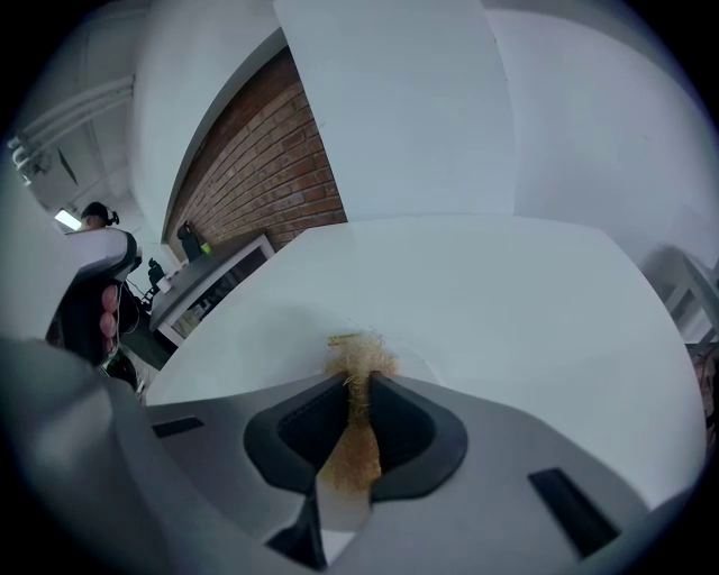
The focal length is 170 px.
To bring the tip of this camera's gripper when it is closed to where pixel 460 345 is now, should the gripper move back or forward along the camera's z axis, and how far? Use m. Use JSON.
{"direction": "forward", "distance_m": 0.030}

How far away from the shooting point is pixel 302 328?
202mm

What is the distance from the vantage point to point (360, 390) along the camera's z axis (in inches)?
3.82

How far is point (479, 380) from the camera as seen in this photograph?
0.361 ft

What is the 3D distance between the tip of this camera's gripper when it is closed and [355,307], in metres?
0.10

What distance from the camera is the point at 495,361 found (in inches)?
4.54

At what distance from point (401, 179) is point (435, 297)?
0.29m

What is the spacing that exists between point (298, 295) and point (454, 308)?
216 millimetres

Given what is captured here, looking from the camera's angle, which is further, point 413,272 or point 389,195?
point 389,195

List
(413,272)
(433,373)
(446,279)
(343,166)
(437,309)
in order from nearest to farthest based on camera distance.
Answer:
(433,373), (437,309), (446,279), (413,272), (343,166)

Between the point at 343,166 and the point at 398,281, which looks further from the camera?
the point at 343,166

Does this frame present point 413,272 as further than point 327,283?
No

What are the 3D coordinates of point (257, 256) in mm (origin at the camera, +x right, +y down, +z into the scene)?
(-738, -237, 1115)

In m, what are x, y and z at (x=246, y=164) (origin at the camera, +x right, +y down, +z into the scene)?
(-0.581, -0.642, 0.661)

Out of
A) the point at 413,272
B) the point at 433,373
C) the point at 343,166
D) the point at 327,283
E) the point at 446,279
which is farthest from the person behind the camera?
the point at 343,166

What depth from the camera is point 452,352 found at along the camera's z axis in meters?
0.14

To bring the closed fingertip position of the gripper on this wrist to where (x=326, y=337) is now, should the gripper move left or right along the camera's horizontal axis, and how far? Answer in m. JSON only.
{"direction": "left", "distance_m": 0.030}

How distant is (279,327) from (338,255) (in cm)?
17.3

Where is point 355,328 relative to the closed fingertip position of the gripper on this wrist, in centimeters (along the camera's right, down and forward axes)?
(0.2, -1.0, 7.6)

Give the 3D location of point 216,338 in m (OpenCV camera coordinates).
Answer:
(-0.239, 0.083, 0.229)

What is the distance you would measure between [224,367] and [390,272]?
0.27m

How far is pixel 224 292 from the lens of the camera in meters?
1.95

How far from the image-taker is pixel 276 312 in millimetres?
238

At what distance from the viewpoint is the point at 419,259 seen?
24.5 centimetres

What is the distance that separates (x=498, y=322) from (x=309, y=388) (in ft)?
0.57

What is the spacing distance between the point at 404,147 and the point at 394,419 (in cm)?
42.1

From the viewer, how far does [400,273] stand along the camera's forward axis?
0.766 feet
